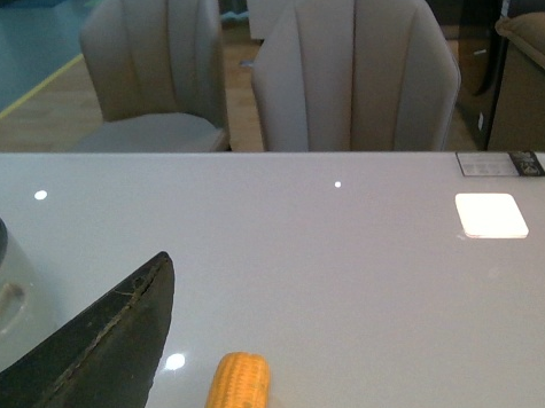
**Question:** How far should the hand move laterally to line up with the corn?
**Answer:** 8.1 cm left.

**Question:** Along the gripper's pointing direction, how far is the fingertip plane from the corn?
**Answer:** 15.3 cm.

